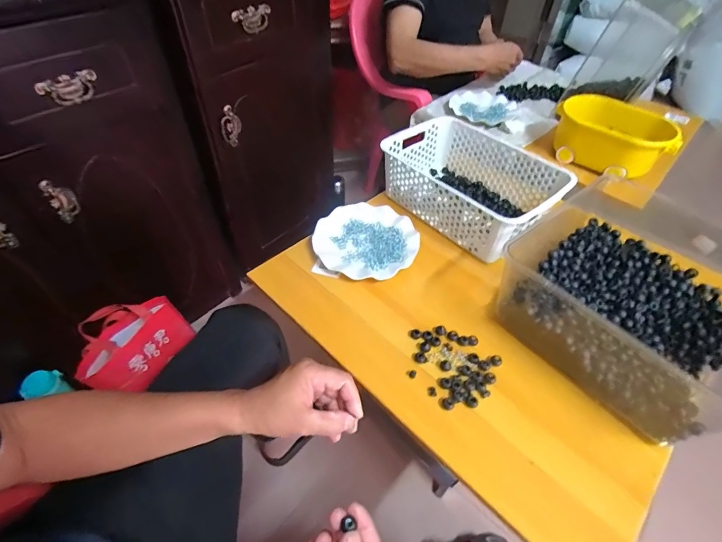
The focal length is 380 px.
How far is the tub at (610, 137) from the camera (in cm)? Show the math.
Opposite edges: (557, 112), (682, 146)
True span ≈ 29.0 cm
Apparent span = √((682 − 557)² + (146 − 112)²) = 130 px
Depth = focal length × true span ÷ apparent span = 380 × 29.0 ÷ 130 = 84.8 cm
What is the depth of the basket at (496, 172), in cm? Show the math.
Opposite edges: (391, 135), (531, 225)
True span ≈ 31.9 cm
Apparent span = √((531 − 391)² + (225 − 135)²) = 166 px
Depth = focal length × true span ÷ apparent span = 380 × 31.9 ÷ 166 = 73.0 cm
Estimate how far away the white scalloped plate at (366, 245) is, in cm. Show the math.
Opposite edges: (311, 240), (419, 240)
True span ≈ 19.4 cm
Apparent span = 419 − 311 = 108 px
Depth = focal length × true span ÷ apparent span = 380 × 19.4 ÷ 108 = 68.3 cm
